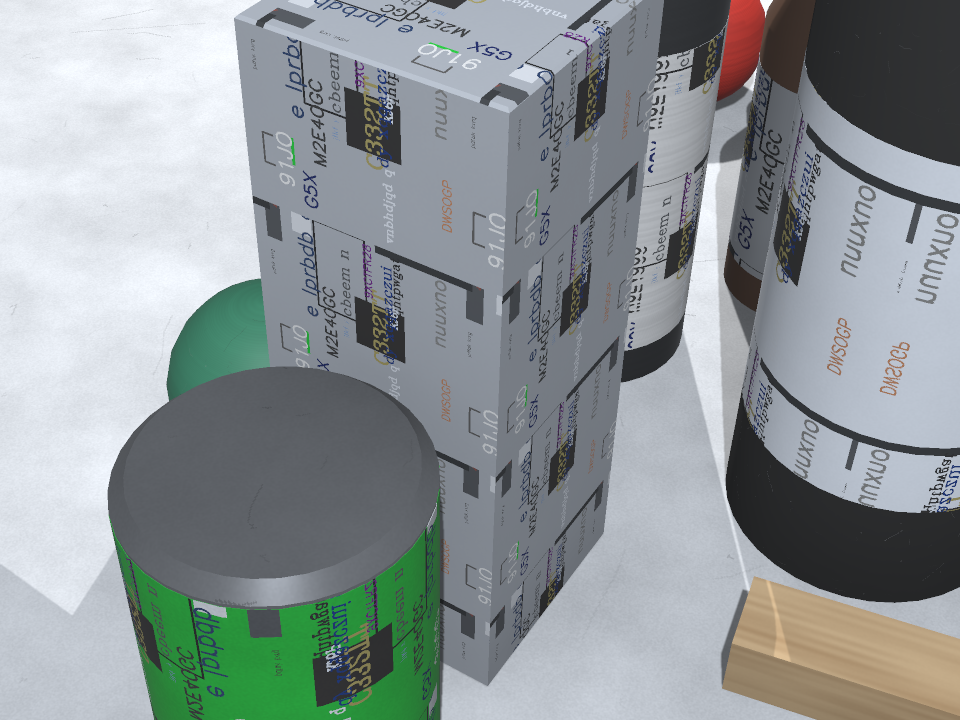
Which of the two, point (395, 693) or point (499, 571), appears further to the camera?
point (499, 571)

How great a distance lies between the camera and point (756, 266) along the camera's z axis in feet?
1.725

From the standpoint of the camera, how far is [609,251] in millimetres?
361

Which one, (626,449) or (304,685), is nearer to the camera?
(304,685)

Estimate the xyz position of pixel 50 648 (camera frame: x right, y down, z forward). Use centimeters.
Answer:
(-12.4, 8.4, 41.5)

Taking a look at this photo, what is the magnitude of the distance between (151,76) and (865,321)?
0.399 metres

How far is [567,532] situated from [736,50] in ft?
0.910

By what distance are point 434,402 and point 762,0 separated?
1.480ft

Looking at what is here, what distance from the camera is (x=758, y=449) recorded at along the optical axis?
0.431 metres

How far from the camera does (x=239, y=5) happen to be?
0.710 m

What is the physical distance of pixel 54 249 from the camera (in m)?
0.558

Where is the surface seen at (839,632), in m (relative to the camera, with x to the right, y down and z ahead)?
(0.100, 0.076, 0.399)

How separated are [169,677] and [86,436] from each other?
175 millimetres

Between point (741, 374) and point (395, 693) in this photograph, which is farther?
point (741, 374)

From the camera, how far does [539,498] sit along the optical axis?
385mm

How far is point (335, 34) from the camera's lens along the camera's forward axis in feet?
0.996

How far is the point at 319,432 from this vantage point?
32.7 centimetres
